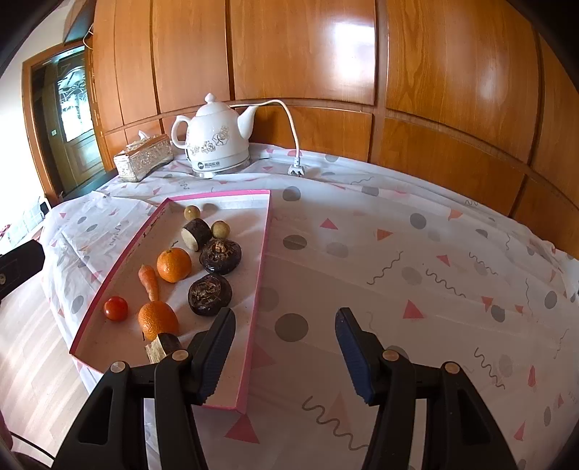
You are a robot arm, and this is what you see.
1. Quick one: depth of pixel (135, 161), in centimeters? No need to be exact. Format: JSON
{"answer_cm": 50}
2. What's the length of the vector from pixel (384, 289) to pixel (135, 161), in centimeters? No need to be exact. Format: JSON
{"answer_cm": 68}
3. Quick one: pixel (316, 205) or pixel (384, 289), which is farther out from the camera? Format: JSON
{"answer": "pixel (316, 205)"}
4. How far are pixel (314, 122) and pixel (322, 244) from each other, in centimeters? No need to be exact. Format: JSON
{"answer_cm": 34}
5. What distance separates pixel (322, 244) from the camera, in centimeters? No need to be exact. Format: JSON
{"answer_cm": 29}
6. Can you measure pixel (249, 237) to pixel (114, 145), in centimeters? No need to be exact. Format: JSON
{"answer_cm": 129}
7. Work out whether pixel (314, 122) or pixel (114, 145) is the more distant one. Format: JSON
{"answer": "pixel (114, 145)"}
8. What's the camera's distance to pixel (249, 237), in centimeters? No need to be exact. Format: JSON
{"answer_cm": 29}
